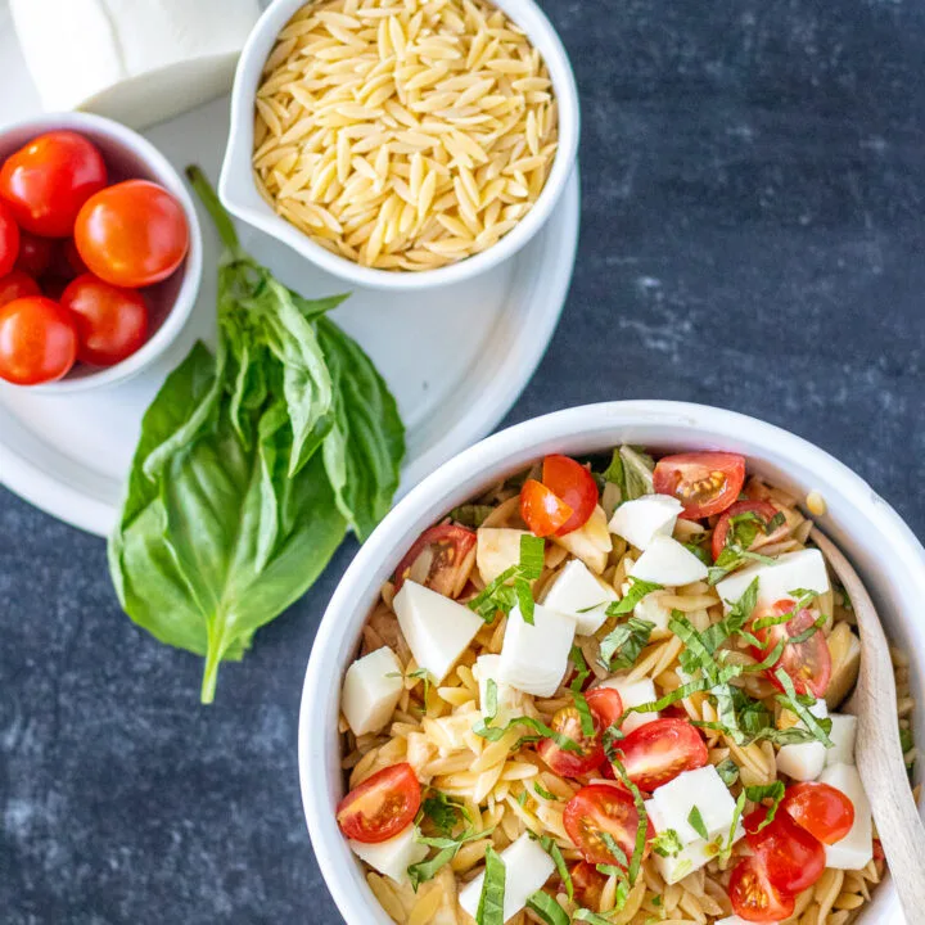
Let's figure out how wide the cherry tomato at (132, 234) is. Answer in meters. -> That'd be about 0.027 m.
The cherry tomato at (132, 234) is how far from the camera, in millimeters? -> Depth: 458 mm.
